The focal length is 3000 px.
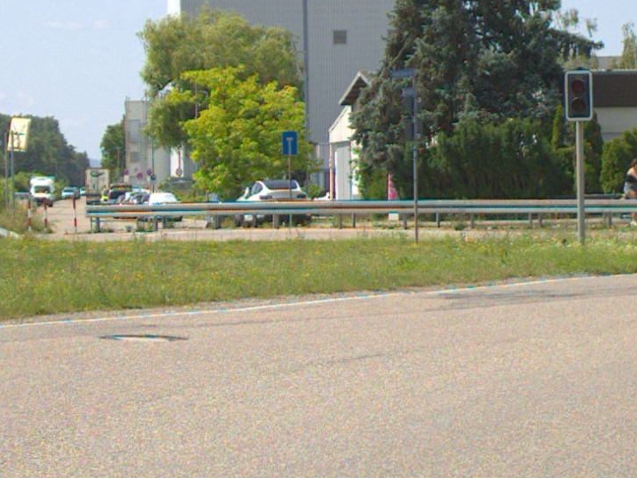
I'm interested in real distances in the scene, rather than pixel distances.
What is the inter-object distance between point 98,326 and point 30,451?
411 inches

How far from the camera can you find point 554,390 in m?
20.0

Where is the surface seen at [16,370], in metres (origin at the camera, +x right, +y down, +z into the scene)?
(-2.10, 0.91, 20.88)

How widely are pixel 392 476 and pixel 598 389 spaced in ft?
19.4

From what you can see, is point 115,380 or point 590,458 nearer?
point 590,458

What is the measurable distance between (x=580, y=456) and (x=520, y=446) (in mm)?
628

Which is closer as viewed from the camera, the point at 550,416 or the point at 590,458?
the point at 590,458

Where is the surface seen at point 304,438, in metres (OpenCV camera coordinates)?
(-0.07, 1.08, 16.34)

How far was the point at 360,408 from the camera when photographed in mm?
18209

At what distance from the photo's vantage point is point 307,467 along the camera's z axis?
1488cm

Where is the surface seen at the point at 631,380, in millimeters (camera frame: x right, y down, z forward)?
(2171, 974, 20837)

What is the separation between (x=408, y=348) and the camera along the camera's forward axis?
2369 cm

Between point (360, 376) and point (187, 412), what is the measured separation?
3.19m

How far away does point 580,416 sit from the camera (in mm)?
17751

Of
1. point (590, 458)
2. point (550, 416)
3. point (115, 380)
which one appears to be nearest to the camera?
point (590, 458)

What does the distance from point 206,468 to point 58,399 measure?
4048 mm

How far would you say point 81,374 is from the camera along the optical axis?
2082 centimetres

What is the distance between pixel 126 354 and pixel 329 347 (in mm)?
1803

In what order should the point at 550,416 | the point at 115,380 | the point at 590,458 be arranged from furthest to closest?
the point at 115,380
the point at 550,416
the point at 590,458

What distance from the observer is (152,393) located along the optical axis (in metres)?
19.3

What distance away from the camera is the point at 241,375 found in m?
20.9

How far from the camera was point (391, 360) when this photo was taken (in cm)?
2230
